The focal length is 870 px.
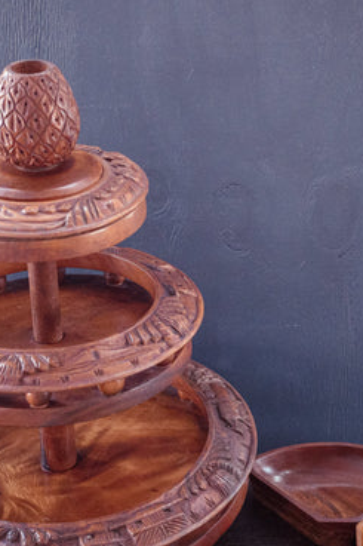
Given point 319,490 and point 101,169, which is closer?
point 101,169

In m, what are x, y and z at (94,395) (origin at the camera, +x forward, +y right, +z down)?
(1.19, -0.12, 0.17)

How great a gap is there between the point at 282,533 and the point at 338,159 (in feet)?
2.30

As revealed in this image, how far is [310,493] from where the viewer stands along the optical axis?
1.51m

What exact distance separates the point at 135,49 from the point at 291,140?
341mm

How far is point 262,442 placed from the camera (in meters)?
1.93

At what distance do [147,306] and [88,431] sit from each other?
24cm

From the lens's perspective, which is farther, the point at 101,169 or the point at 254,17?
the point at 254,17

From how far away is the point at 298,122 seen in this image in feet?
5.36

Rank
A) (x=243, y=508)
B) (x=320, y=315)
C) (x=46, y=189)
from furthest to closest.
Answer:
(x=320, y=315), (x=243, y=508), (x=46, y=189)

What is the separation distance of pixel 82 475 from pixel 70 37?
2.50 ft

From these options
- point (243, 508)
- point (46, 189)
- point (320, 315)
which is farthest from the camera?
point (320, 315)

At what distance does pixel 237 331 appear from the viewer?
182cm

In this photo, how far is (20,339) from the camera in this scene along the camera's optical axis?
51.9 inches

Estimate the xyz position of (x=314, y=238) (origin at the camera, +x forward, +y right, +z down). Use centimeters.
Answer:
(173, 27, -7)

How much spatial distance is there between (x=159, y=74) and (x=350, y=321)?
25.7 inches

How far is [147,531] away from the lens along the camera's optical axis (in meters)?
1.20

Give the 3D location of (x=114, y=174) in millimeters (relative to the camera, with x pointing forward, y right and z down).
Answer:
(1230, -95, -140)

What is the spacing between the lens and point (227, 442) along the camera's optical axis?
4.43 feet

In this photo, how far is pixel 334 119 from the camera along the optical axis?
1631mm

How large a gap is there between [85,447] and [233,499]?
0.26 metres

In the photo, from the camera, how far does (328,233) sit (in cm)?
173
